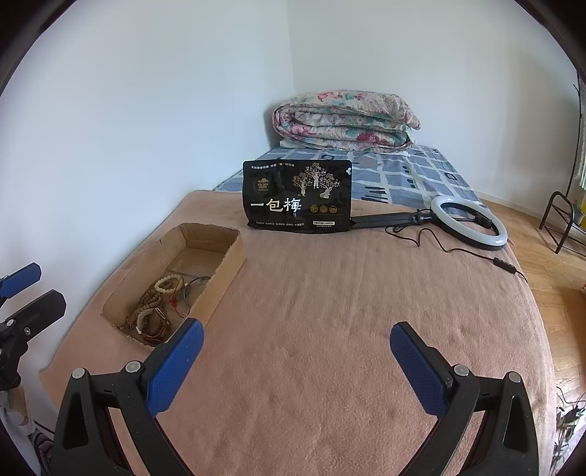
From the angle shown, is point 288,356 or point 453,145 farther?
point 453,145

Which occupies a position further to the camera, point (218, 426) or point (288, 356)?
point (288, 356)

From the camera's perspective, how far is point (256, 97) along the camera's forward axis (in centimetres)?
91.0

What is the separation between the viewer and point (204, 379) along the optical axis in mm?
252

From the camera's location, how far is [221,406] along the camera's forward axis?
0.735ft

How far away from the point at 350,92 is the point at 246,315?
1090 mm

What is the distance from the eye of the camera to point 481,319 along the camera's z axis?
270mm

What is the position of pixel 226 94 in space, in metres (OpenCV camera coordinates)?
(-0.275, -0.644, 0.711)

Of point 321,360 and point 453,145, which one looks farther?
point 453,145

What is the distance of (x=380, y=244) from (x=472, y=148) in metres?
1.482

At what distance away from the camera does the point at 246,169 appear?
46.2 centimetres

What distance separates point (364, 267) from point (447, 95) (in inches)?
59.71

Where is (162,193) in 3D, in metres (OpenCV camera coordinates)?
(-0.393, -0.181, 0.566)

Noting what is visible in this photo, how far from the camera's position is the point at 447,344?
25.4 cm

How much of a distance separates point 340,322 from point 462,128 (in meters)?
1.648

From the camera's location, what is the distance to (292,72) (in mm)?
1196

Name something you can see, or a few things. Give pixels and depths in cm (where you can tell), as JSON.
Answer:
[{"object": "ring light", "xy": [468, 222]}, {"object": "open cardboard box", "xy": [226, 267], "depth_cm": 35.5}, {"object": "black snack pouch", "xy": [297, 195], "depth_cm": 47.0}]

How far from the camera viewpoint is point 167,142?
0.533 metres
